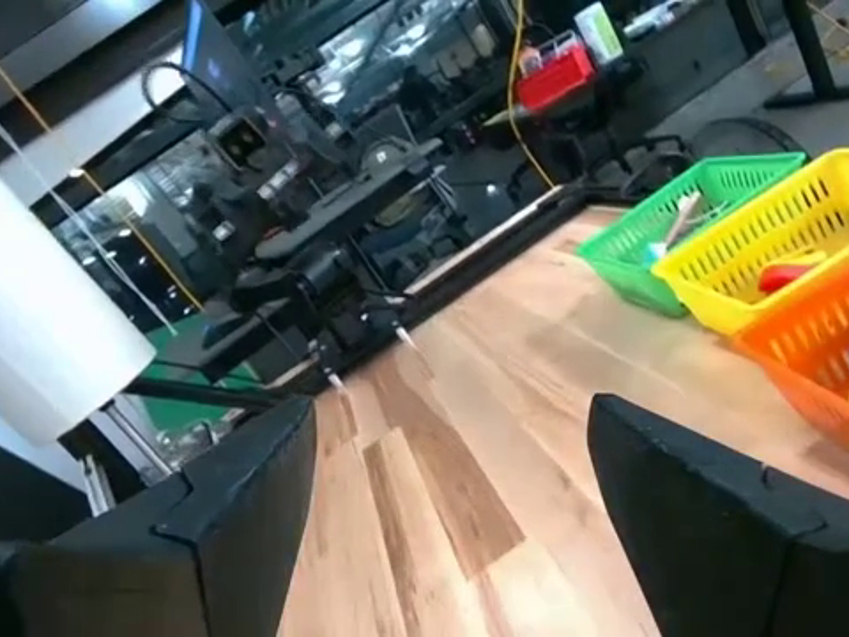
What is the fingertip distance to the yellow basket near (x=826, y=211)?
Answer: ~42.0 cm
What's the horizontal offset of the orange basket near (x=798, y=338) from the tool tip in this view?
Answer: right: 19.1 cm
